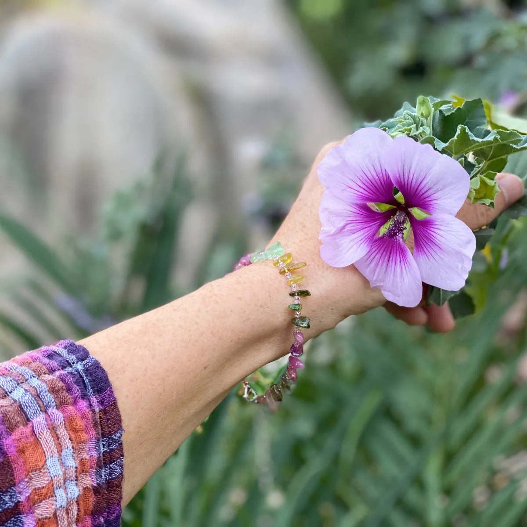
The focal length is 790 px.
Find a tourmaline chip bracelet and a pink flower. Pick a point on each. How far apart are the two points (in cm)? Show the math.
Tourmaline chip bracelet: pixel (295, 320), depth ≈ 35.2 cm
Pink flower: pixel (391, 218), depth ≈ 34.4 cm
Difference in the image plane ≈ 6.1 cm
Depth difference = 35.2 - 34.4 = 0.8 cm
Distance = sqrt(difference in the image plane^2 + depth difference^2) = sqrt(6.1^2 + 0.8^2) = 6.2 cm
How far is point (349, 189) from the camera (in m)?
0.338
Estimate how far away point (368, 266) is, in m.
0.346
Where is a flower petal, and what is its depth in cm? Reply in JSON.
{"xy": [427, 177], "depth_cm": 32.1}
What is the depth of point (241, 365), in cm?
35.2
